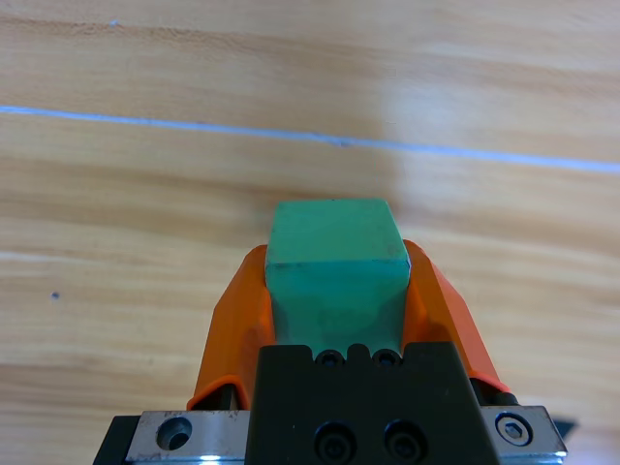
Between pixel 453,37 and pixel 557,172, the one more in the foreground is pixel 453,37.
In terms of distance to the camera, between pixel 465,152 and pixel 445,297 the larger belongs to pixel 465,152.
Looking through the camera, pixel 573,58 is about 123 mm away.
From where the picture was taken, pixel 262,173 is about 148 mm away.
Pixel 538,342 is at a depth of 191 mm.
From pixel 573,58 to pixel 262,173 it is 113 mm.
